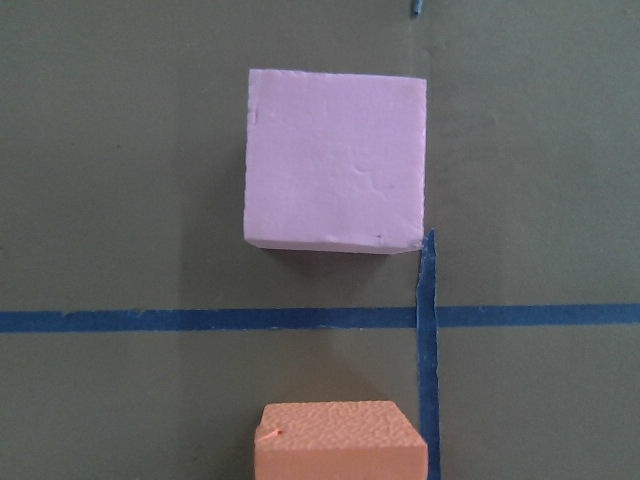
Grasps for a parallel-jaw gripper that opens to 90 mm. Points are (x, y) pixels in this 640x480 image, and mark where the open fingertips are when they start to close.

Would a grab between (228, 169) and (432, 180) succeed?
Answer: Yes

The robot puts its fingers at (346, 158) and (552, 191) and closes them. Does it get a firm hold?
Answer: No

